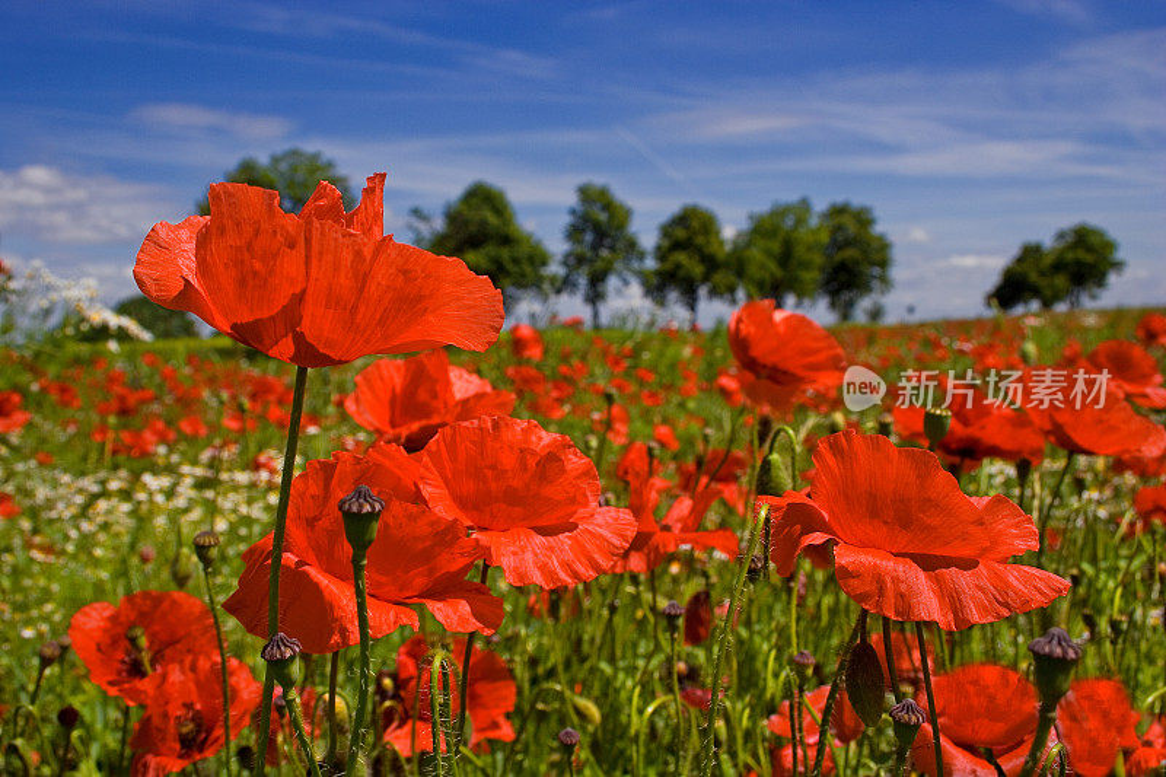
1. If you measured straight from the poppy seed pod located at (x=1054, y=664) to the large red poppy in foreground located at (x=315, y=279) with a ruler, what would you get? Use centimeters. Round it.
20 centimeters
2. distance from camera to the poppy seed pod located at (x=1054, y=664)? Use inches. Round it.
11 inches
